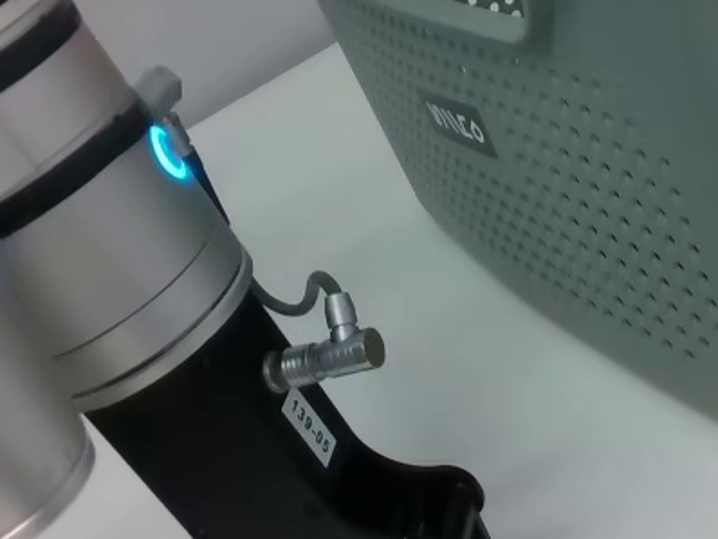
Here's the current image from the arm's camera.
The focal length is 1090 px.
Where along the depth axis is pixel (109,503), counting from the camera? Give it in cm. 49.8 centimeters.
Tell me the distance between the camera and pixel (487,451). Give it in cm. 41.5 centimeters.
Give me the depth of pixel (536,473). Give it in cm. 39.5 centimeters.
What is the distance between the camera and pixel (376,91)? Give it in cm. 49.1 centimeters.
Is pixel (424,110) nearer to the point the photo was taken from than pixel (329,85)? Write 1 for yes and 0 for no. 1
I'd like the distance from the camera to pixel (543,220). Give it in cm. 38.6 centimeters.
